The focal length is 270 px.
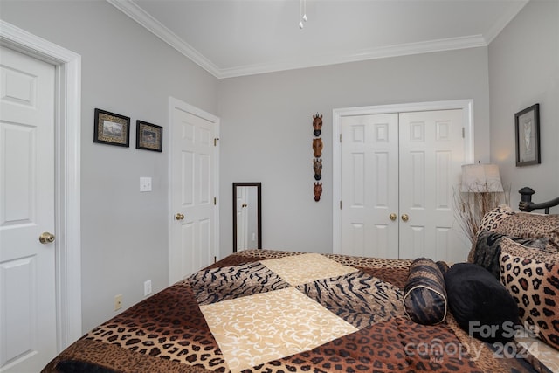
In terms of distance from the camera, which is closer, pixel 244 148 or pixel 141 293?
pixel 141 293

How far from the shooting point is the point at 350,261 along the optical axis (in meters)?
1.83

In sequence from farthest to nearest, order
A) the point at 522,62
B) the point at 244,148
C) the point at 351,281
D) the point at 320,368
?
1. the point at 244,148
2. the point at 522,62
3. the point at 351,281
4. the point at 320,368

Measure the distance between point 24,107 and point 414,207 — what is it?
3318 mm

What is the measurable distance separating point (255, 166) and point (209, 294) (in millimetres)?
2263

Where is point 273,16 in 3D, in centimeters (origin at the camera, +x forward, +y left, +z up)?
(234, 5, 147)

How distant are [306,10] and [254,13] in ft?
1.43

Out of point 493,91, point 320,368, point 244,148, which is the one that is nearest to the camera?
point 320,368

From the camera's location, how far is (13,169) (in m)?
1.57

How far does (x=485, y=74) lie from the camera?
2707mm

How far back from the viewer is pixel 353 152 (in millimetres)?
3076

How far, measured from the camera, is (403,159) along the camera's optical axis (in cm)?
293

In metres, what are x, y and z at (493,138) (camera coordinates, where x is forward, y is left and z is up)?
(2.64, -2.09, 0.47)

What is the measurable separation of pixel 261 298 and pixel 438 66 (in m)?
2.93

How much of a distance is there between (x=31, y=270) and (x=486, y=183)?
11.2 feet

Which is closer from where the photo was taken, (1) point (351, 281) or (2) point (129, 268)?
(1) point (351, 281)

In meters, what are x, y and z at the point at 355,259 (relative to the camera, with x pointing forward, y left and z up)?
(1.88, -0.53, -0.51)

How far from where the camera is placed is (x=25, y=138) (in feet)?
5.32

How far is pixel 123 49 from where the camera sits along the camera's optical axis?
84.7 inches

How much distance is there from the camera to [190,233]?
3000 mm

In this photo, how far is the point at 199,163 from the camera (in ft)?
10.3

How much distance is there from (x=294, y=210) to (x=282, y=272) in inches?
69.1

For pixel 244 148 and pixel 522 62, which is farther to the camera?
pixel 244 148
